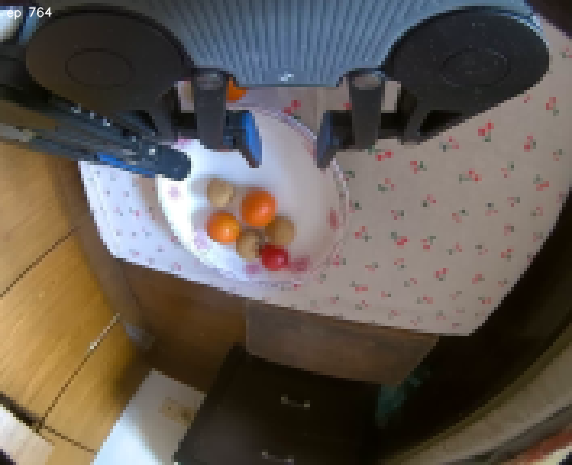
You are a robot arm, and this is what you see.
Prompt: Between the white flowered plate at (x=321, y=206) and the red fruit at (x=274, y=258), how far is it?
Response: The distance is about 0.069 m.

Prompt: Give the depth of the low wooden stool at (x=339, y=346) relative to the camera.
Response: Looks like 0.355 m.

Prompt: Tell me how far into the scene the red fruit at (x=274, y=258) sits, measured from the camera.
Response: The red fruit at (x=274, y=258) sits about 0.260 m away.

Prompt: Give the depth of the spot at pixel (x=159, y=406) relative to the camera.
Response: Depth: 0.944 m.

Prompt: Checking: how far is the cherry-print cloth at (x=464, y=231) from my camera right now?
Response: About 0.216 m.

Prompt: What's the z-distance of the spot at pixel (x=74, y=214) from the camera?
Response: Estimated at 0.640 m.

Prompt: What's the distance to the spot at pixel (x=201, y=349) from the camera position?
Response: I'd say 1.029 m.

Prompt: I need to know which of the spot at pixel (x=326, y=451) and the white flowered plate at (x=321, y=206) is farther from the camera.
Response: The spot at pixel (x=326, y=451).

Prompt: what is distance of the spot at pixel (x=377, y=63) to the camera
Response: Roughly 0.053 m from the viewpoint.

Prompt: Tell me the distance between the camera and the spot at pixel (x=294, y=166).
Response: Maybe 0.227 m.

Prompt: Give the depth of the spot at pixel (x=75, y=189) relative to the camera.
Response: The spot at pixel (x=75, y=189) sits about 0.626 m away.

